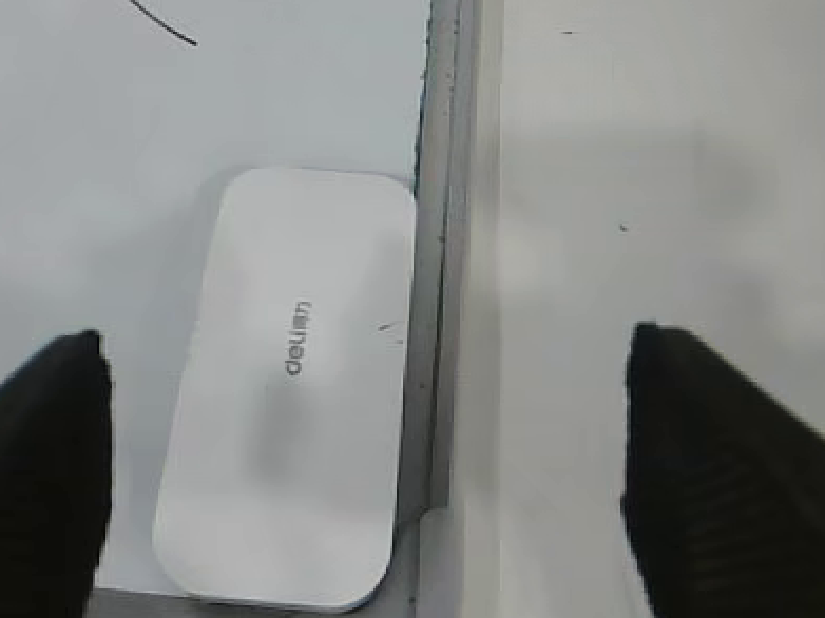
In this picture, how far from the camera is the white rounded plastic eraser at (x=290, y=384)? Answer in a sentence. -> The estimated depth of the white rounded plastic eraser at (x=290, y=384) from the camera is 28.7 centimetres.
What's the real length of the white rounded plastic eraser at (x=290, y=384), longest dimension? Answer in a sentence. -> At full length, the white rounded plastic eraser at (x=290, y=384) measures close to 13.3 centimetres.
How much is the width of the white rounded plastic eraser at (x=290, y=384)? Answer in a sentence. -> A gripper closing on the white rounded plastic eraser at (x=290, y=384) needs an opening of about 6.2 centimetres.
